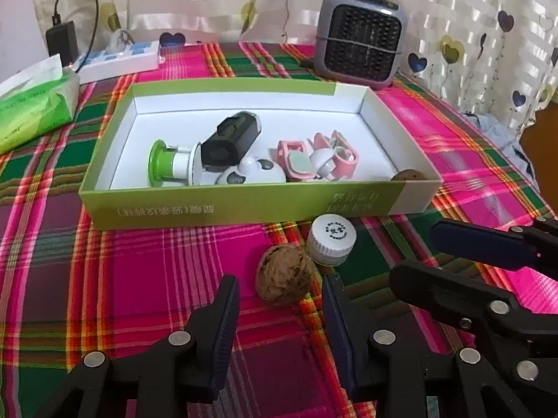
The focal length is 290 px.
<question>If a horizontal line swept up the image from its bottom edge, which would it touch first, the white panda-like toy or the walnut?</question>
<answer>the walnut</answer>
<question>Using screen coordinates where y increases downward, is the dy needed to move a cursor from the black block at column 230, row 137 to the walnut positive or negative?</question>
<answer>positive</answer>
